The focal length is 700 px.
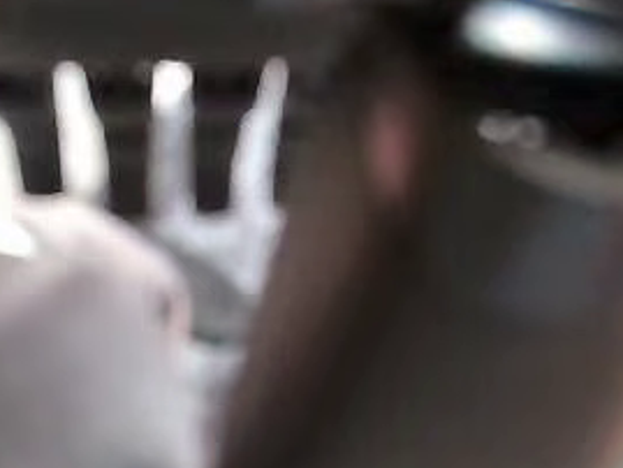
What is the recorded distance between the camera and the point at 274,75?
10.1 centimetres

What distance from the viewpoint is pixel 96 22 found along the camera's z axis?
2.65 inches

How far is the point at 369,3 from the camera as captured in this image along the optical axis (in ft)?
0.209

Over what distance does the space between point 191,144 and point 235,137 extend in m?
0.011

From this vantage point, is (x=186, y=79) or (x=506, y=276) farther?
(x=186, y=79)

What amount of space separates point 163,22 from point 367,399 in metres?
0.040

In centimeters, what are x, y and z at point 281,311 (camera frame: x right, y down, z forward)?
(-0.3, 0.8, 7.1)

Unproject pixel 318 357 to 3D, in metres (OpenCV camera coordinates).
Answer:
(0.001, 0.012, 0.065)

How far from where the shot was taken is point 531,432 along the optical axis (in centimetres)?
6.2

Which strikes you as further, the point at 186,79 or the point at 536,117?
the point at 186,79

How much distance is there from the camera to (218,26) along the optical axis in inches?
2.70

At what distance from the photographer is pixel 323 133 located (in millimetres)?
66

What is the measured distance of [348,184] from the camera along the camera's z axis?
6.1cm

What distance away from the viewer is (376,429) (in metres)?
0.064

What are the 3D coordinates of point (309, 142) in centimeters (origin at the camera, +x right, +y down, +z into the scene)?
(0.0, -0.9, 7.0)

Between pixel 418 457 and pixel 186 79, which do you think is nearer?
pixel 418 457

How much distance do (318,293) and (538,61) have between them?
2.6 centimetres

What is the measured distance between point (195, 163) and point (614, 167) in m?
0.105

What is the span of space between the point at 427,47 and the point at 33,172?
10.2 cm

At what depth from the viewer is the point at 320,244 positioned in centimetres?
6.5

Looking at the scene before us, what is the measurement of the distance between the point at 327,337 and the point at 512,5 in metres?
0.030
